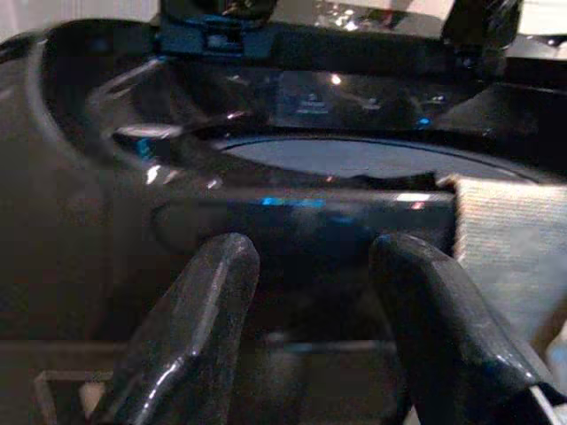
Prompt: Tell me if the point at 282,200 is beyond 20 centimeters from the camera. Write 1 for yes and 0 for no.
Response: 0

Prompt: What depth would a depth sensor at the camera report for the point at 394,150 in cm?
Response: Roughly 66.3 centimeters.

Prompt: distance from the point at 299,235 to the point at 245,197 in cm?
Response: Roughly 2.2 centimeters.

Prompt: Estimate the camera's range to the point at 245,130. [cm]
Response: Roughly 55.9 centimeters.

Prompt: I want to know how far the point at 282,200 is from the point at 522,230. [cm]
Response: Roughly 8.7 centimeters.

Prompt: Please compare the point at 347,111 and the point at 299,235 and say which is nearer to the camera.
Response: The point at 299,235.

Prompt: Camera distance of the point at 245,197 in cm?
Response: Roughly 11.6 centimeters.

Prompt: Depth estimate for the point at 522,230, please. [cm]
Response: Roughly 12.8 centimeters.

